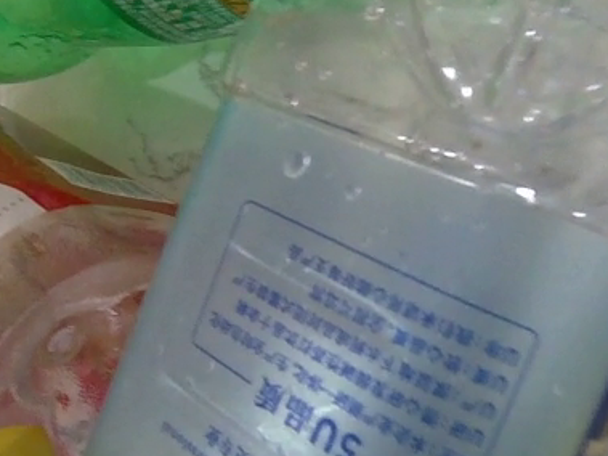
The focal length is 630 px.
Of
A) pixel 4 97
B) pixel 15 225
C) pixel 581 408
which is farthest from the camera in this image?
pixel 4 97

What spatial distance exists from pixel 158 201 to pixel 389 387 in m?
0.071

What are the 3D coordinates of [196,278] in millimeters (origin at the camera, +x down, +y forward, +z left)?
(5, 68, 11)

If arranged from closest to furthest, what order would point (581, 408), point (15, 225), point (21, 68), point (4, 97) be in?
point (581, 408) < point (15, 225) < point (21, 68) < point (4, 97)

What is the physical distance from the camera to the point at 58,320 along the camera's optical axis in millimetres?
103

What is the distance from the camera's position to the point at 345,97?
0.225ft

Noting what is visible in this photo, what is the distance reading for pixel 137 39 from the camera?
0.383ft

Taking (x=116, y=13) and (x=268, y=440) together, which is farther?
(x=116, y=13)

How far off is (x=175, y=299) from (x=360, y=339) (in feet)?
0.068

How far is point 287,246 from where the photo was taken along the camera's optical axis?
0.214 feet

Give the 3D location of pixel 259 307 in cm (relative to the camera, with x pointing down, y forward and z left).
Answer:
(0.8, 6.5, 0.5)

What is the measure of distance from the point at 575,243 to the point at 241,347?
0.035 metres

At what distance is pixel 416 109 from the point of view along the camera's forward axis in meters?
0.066

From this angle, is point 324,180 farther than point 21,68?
No

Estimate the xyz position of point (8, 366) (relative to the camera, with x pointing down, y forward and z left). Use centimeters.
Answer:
(2.1, 9.9, 4.5)

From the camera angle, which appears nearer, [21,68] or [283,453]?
[283,453]

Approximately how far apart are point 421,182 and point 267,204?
16 millimetres

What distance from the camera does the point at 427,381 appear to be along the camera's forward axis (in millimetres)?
62

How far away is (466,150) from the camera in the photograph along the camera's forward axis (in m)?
0.065

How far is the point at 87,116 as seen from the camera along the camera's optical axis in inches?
6.33

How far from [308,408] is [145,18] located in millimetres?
74

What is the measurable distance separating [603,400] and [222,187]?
4.5cm

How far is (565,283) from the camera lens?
6.1cm
